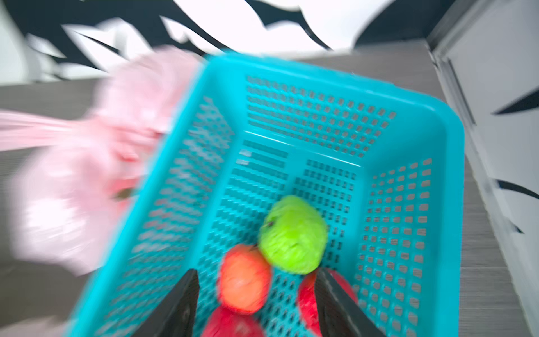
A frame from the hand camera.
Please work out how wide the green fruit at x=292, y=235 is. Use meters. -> ~0.070 meters
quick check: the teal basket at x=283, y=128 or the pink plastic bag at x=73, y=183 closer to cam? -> the pink plastic bag
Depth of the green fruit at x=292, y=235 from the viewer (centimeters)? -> ~19.2 centimeters
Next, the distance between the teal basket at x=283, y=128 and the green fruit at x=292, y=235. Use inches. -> ~5.9 inches
